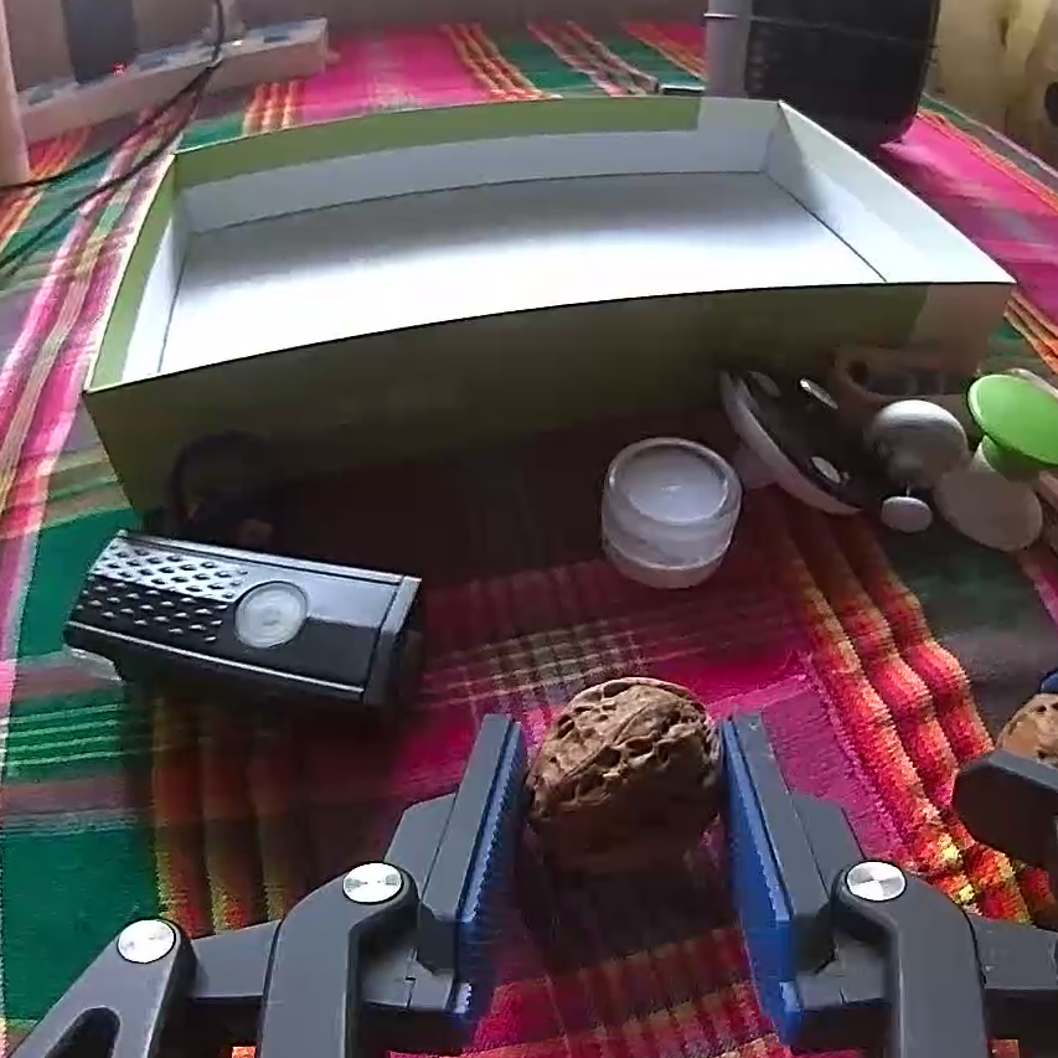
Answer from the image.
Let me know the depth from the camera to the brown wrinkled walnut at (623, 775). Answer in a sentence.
The brown wrinkled walnut at (623, 775) sits about 10.3 cm away.
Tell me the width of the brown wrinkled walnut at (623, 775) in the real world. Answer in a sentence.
It measures about 2.8 cm.
